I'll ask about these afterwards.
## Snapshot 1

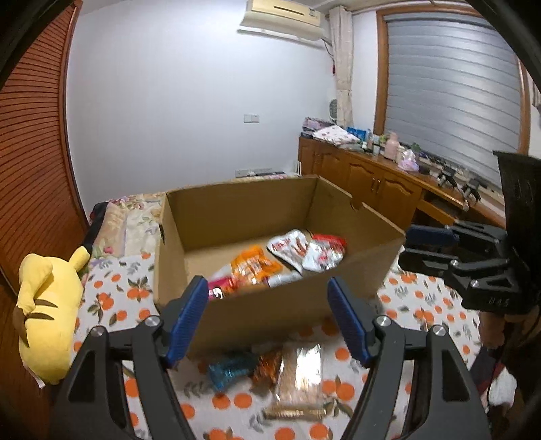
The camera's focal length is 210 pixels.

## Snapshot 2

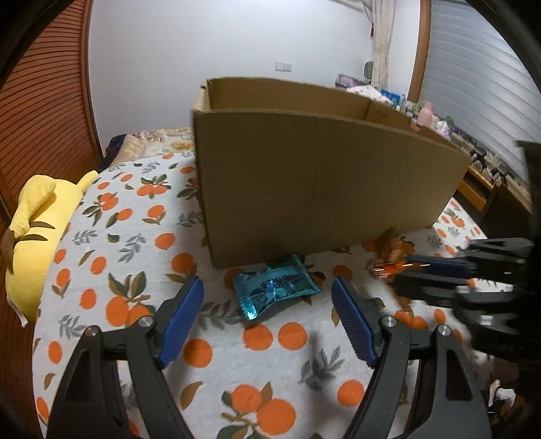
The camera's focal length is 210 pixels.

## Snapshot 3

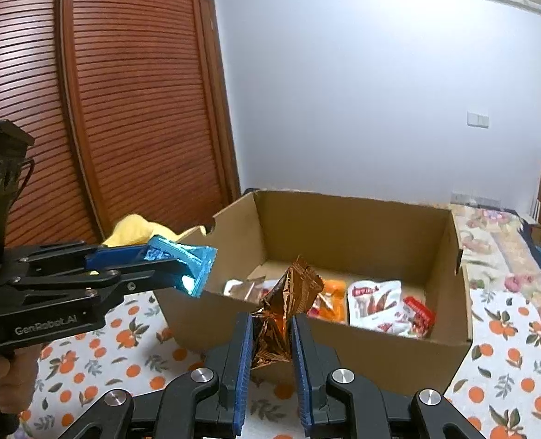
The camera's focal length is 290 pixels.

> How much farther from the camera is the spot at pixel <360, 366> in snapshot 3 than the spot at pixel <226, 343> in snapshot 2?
6.6 cm
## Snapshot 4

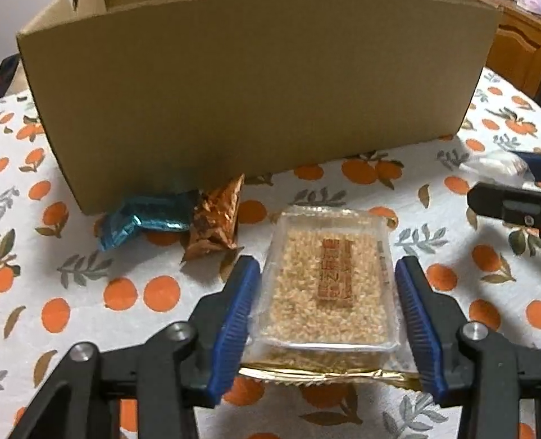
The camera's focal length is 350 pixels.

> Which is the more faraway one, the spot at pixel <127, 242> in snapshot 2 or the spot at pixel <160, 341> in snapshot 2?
the spot at pixel <127, 242> in snapshot 2
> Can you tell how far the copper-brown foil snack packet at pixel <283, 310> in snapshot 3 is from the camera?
12.2 cm
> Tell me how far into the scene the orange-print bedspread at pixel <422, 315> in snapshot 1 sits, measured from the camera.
25.9 cm
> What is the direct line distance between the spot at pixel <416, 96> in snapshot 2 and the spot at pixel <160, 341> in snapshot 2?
225.3 cm
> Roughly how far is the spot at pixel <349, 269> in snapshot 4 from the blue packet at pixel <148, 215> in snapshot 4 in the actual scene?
11.2 cm
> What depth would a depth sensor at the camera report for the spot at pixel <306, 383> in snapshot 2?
10.5 cm
